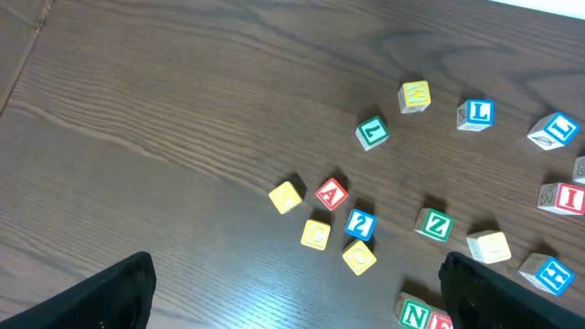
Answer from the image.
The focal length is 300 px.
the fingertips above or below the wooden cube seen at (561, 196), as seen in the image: Below.
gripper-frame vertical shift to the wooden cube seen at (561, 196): 106 millimeters down.
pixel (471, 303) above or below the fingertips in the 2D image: Below.
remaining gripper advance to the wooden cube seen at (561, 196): 212 millimeters.
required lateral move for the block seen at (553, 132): Right.
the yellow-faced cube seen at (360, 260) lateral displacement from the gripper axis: 78 millimeters right.
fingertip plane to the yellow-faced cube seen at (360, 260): 193 millimeters.
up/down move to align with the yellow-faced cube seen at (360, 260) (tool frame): 181 millimeters down.
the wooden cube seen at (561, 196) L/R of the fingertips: Right.
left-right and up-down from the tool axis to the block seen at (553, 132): 302 millimeters right; 45 millimeters down.
